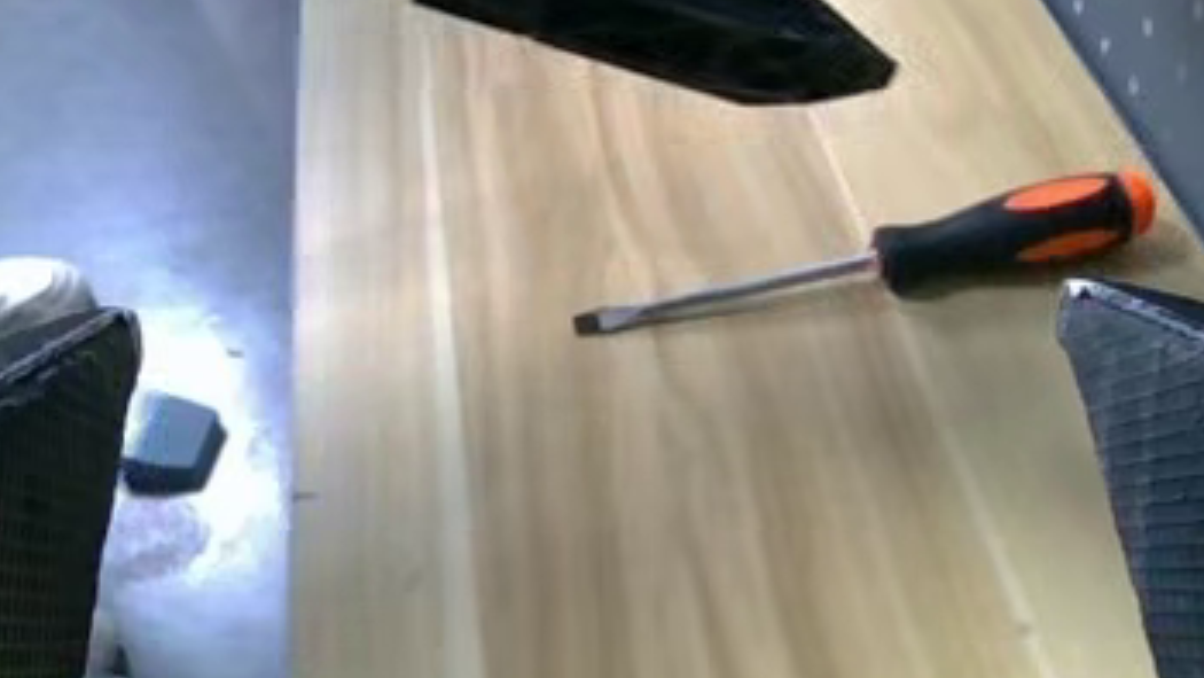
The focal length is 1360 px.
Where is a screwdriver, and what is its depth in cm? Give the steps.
Location: (1054, 221)
Edge pixels: (576, 317), (1153, 202)
Span in the image = sqrt((1153 - 576)^2 + (317 - 202)^2) = 588 px
True span ≈ 18.1 cm
Depth = focal length * true span / span in the image = 1360 * 18.1 / 588 = 41.9 cm
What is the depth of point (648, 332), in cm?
41.6
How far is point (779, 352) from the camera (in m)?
0.403
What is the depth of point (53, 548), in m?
0.084
